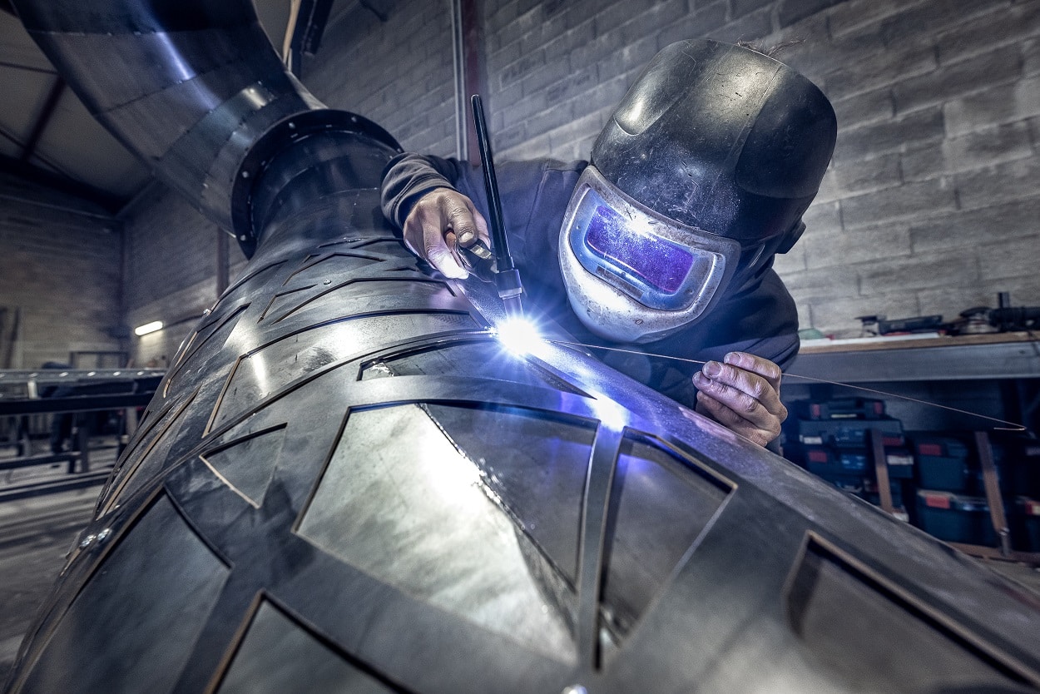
Input: What is the longest measurement of the helmet viewing lens at (646, 250)?
1) 15.7 centimeters 2) 22.8 centimeters 3) 10.8 centimeters 4) 7.4 centimeters
Output: 1
Input: How wide does the welding helmet measure?
1) 20.4 centimeters 2) 37.0 centimeters 3) 66.8 centimeters 4) 120.9 centimeters
Output: 1
Input: Estimate depth: the welding helmet.
1) 45.5 centimeters 2) 22.6 centimeters 3) 11.3 centimeters
Output: 1
Input: how long is the welding helmet actually, not in the image
1) 30.4 centimeters 2) 46.1 centimeters
Output: 1
Input: Longest side of the welding torch — how long?
1) 30.2 centimeters 2) 21.1 centimeters
Output: 2
Input: For the log: distance between the welding torch at (496, 225) and the helmet viewing lens at (646, 250)?
1) 8.3 centimeters 2) 14.2 centimeters 3) 4.9 centimeters 4) 24.2 centimeters
Output: 2
